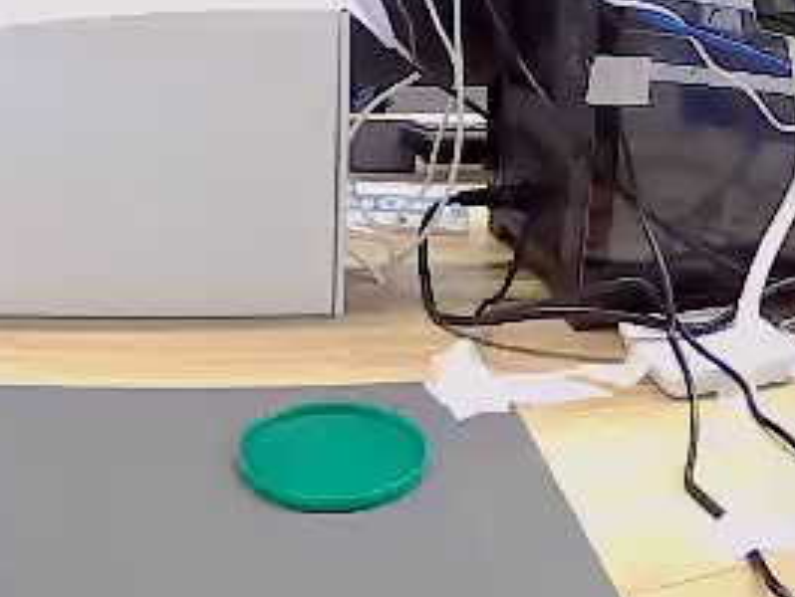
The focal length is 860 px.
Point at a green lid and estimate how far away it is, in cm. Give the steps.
Location: (327, 452)
Endpoints: (240, 456), (425, 456)
Span in the image = 425 - 240 = 185 px
True span: about 8.4 cm
Distance from the camera = focal length * true span / span in the image = 860 * 8.4 / 185 = 39.0 cm
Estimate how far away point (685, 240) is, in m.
0.52
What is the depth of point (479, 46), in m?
0.63
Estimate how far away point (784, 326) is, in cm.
51.7
